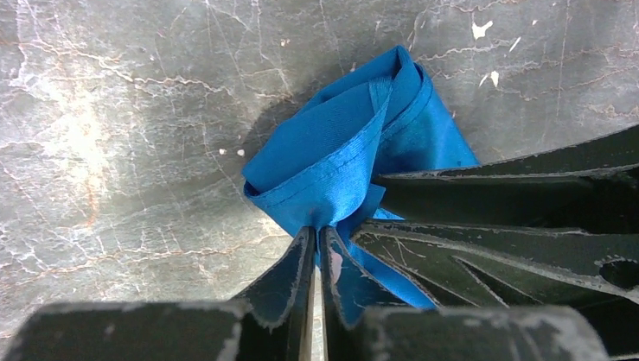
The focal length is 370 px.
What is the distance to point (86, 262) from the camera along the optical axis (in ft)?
0.47

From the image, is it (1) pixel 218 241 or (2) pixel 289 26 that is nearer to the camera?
(2) pixel 289 26

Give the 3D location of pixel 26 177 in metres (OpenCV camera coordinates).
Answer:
(-0.099, -0.001, 0.126)

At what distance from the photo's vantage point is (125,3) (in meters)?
0.12

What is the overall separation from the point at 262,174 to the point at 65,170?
68 millimetres

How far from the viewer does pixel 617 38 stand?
197mm

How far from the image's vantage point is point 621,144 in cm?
11.7

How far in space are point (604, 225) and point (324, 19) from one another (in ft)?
0.40

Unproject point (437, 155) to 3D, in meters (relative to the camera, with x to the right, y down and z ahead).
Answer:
(0.049, -0.010, 0.155)

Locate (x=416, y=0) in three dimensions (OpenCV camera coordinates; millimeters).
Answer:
(39, -73, 151)

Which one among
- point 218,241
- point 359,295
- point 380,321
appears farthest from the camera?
point 218,241

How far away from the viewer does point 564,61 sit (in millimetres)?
190

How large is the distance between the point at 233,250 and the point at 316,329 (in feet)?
0.23

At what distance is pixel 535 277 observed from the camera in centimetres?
11.6

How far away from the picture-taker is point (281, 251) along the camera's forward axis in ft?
0.57

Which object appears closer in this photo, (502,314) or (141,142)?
(502,314)

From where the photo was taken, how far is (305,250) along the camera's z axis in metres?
0.11

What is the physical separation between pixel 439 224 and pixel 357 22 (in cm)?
8.4

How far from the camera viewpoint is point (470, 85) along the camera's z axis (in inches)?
6.92

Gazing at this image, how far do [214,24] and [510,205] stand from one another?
0.12 m

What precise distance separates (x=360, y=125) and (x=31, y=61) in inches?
4.14

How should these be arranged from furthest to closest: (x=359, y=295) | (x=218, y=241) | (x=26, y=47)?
(x=218, y=241) → (x=26, y=47) → (x=359, y=295)

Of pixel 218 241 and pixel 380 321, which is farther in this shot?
pixel 218 241
